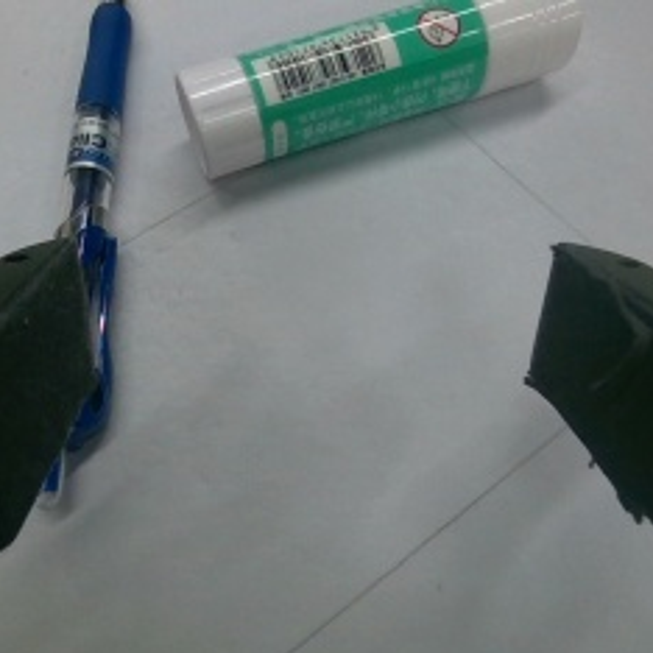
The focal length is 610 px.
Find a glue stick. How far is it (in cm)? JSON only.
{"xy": [274, 101], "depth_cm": 13.4}
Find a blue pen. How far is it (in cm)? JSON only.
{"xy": [93, 146], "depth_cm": 14.5}
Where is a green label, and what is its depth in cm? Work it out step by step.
Location: (389, 65)
Endpoints: (257, 106), (487, 39)
Size in the image = √((487 − 257)² + (106 − 39)²) = 240 px
Actual size ≈ 5.7 cm
Distance from the camera = focal length × actual size ÷ size in the image = 610 × 5.7 ÷ 240 = 14.5 cm
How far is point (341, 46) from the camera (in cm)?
13.6
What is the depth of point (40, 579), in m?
0.113
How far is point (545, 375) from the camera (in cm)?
10.2
